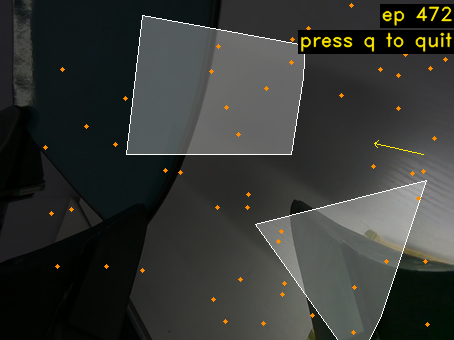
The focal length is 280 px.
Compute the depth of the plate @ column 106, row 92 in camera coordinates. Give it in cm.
16.5 centimeters

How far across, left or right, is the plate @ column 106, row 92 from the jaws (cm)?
left 6.7 centimeters

